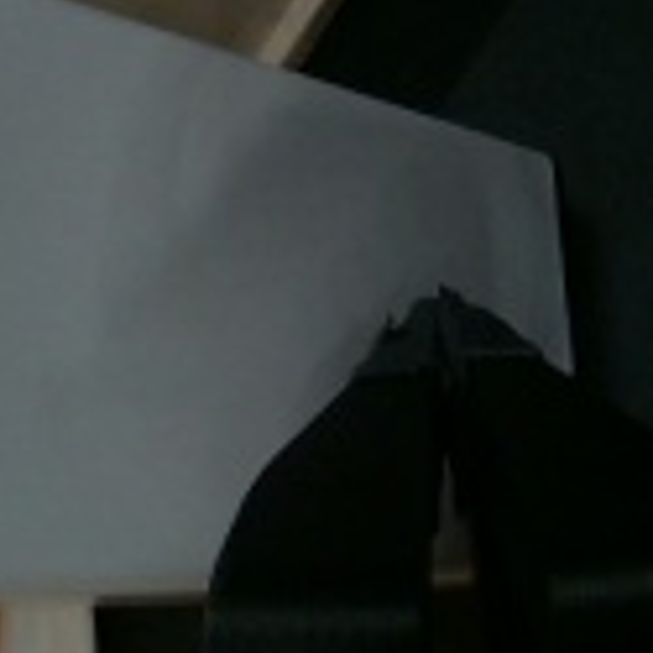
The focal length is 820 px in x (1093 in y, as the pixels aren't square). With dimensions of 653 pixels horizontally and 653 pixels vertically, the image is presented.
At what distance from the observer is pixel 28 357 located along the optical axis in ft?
0.377

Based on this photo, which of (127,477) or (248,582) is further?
(127,477)

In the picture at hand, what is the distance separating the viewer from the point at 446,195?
6.19 inches

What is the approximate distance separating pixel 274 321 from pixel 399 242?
2.9 centimetres

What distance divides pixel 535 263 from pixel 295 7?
96 millimetres

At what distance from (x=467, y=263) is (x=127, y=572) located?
76 mm

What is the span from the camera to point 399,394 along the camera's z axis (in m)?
0.105

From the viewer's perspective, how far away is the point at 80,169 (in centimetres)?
12.1

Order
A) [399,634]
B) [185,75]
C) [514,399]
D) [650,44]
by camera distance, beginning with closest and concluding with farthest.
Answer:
[399,634] < [514,399] < [185,75] < [650,44]

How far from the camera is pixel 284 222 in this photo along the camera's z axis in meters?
0.137

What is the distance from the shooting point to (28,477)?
0.113 meters

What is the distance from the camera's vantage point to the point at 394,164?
0.151m

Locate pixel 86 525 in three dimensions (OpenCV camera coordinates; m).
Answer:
(-0.032, 0.020, 0.116)

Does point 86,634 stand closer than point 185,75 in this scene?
No

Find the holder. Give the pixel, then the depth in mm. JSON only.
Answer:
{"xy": [180, 253], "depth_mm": 127}

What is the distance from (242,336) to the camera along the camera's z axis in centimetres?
13.1

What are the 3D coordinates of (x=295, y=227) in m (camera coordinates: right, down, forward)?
(-0.005, -0.013, 0.138)

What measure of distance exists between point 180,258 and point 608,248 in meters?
0.112
